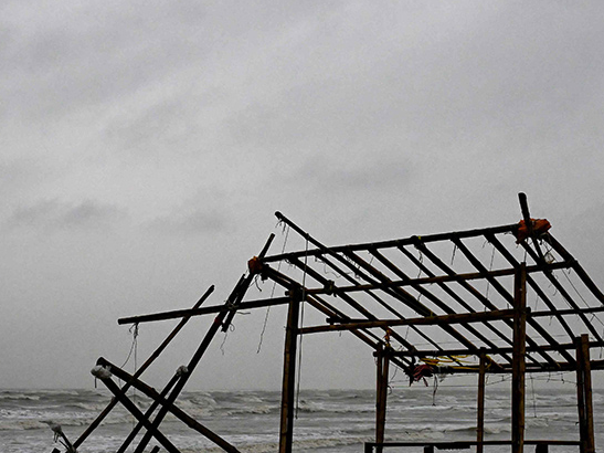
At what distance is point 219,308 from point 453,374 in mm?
3311

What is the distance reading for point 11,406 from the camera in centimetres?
6967

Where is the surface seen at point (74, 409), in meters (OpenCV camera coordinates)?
(-16.62, 13.43, 67.27)

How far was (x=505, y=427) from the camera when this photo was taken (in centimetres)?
5804

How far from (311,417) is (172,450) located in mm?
56322

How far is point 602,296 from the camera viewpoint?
857cm

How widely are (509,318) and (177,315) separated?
10.3 feet

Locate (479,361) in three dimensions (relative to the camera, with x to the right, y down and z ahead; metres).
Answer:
(1.99, 1.55, 10.98)

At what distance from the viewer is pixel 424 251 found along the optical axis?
8144mm

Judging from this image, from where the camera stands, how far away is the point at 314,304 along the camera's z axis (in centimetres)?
912

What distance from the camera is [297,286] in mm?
8803

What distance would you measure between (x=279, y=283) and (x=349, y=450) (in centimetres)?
3036

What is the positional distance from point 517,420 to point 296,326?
210cm

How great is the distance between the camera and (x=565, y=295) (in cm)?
853

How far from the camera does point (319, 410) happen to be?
7358 cm

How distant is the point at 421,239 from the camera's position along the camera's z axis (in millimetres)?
7969

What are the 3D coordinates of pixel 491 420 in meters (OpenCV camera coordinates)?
(12.65, 13.15, 65.36)

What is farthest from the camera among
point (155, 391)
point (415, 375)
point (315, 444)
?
point (315, 444)

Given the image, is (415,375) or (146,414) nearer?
(146,414)

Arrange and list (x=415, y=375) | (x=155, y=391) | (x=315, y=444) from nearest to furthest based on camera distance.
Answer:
(x=155, y=391), (x=415, y=375), (x=315, y=444)

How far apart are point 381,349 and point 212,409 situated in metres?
63.8

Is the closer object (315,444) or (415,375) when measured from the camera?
(415,375)
